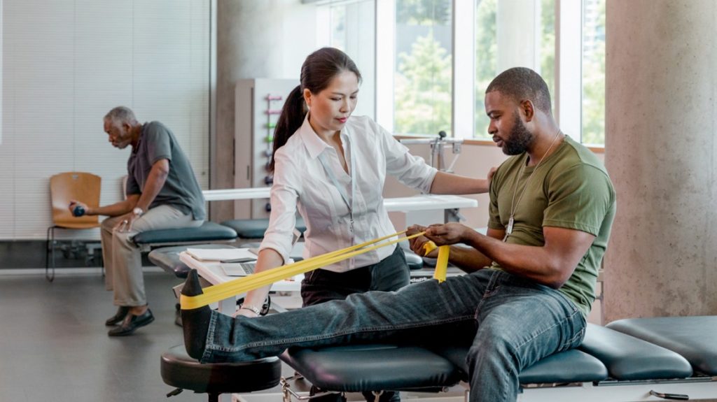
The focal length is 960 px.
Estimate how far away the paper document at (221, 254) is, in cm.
373.8
